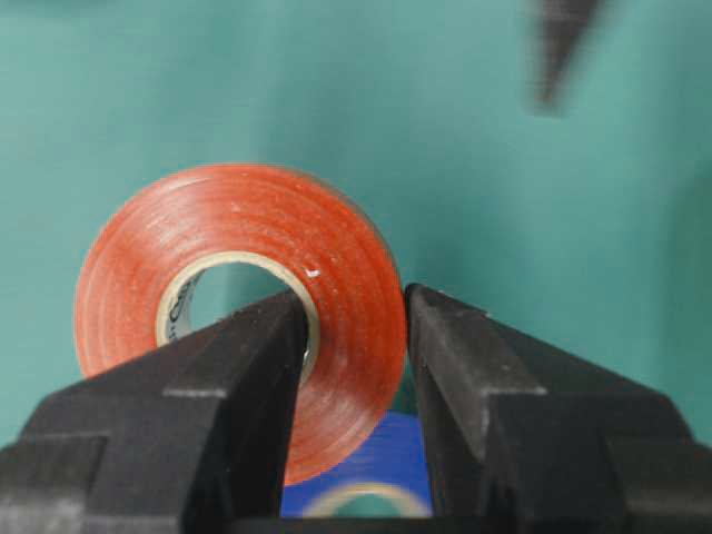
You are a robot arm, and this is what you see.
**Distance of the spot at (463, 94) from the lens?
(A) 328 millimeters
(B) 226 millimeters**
(B) 226 millimeters

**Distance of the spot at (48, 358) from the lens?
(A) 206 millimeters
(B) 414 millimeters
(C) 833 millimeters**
(A) 206 millimeters

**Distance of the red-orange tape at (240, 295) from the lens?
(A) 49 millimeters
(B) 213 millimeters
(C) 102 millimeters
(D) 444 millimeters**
(B) 213 millimeters

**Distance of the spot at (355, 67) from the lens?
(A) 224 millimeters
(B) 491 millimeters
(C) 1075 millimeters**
(A) 224 millimeters

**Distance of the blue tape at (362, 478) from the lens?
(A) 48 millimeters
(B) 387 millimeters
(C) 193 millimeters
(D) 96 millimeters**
(C) 193 millimeters

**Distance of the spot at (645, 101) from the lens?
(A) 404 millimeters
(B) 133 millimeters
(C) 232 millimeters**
(C) 232 millimeters

